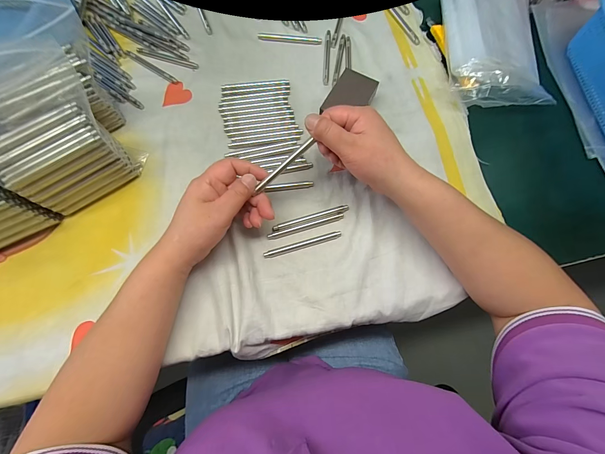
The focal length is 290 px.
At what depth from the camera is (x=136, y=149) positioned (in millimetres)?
373

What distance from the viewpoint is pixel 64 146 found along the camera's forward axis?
0.280 meters

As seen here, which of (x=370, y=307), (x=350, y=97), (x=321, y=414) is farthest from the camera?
(x=350, y=97)

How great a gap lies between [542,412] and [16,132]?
1.633 feet

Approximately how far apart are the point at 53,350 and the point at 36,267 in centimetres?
9.7

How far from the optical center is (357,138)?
10.69 inches

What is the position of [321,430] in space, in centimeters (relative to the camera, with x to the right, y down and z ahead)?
(1.6, 17.0, 23.9)

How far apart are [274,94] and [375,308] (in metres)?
0.309

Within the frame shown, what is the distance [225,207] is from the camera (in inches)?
10.71

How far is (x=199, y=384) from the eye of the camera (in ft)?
1.511

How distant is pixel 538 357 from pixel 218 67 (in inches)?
19.37

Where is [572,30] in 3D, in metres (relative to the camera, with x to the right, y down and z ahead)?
(0.397, -0.289, 0.420)

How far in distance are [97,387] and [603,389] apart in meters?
0.385

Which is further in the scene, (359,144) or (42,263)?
(42,263)

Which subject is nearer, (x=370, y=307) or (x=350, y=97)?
(x=370, y=307)

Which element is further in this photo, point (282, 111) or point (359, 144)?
point (282, 111)

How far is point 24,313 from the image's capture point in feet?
1.025

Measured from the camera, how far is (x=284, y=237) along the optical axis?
13.45 inches

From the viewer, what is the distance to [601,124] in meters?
0.387

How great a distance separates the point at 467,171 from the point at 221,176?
0.309 metres

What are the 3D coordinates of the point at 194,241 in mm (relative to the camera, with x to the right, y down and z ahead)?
(-101, 14, 267)

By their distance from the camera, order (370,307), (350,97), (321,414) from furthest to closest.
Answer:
(350,97) > (370,307) > (321,414)

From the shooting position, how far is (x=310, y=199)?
0.356 metres
